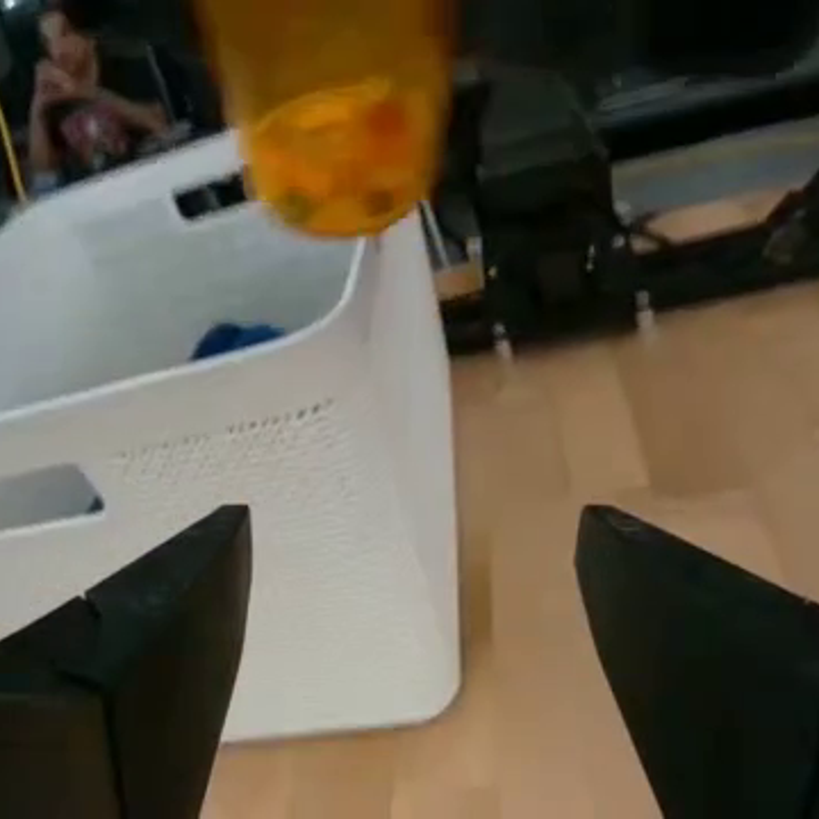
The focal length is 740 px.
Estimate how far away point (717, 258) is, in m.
0.55
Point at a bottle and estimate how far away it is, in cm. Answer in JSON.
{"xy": [328, 64], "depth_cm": 11.2}
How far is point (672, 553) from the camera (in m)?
0.09
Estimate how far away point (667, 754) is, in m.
0.08
